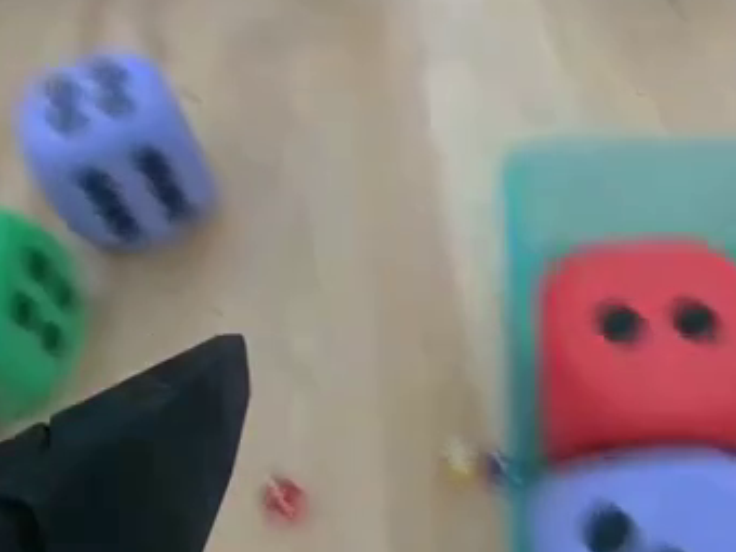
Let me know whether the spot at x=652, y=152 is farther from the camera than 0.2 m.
Yep
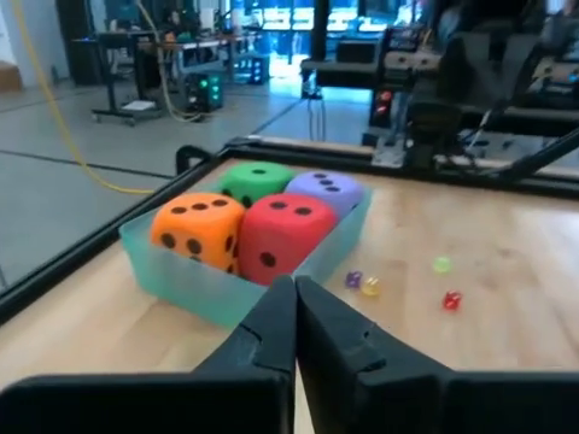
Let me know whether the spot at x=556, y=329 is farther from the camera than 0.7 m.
Nope
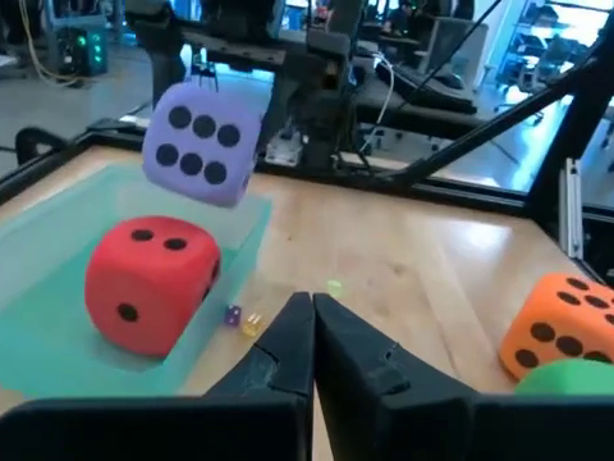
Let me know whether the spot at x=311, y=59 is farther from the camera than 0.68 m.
Nope
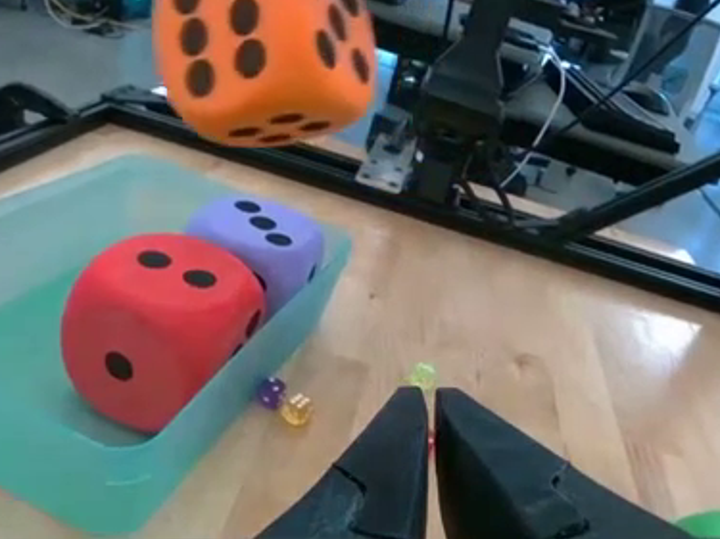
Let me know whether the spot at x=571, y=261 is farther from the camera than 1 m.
Nope
